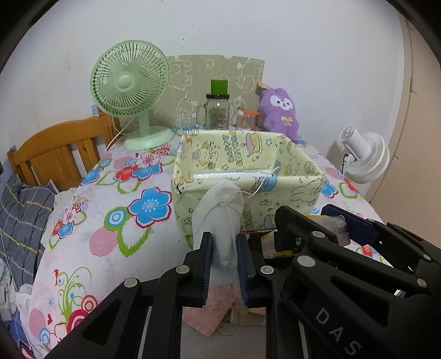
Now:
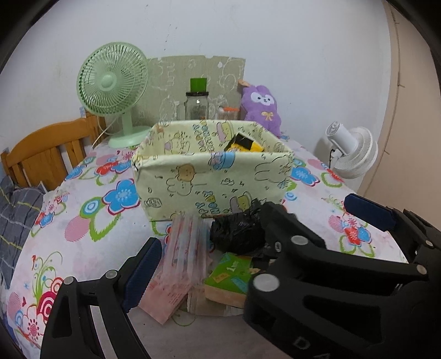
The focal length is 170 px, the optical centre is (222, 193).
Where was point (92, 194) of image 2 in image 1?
[115, 203]
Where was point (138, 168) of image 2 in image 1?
[182, 192]
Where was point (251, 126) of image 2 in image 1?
[278, 138]
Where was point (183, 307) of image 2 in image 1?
[226, 320]
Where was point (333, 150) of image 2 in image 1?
[347, 155]
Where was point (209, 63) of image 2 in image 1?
[228, 63]
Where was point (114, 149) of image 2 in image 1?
[131, 151]
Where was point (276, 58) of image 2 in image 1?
[294, 60]
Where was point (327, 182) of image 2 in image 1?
[344, 193]
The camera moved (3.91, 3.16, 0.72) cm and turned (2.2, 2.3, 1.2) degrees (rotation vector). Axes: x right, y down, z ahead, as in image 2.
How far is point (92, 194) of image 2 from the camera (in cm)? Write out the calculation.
Same point in image 1: (115, 203)
Lens distortion: too large to triangulate
Depth by eye ≈ 25.8 cm
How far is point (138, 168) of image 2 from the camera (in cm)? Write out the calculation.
Same point in image 1: (182, 192)
Lens distortion: too large to triangulate
Depth by eye ≈ 16.1 cm
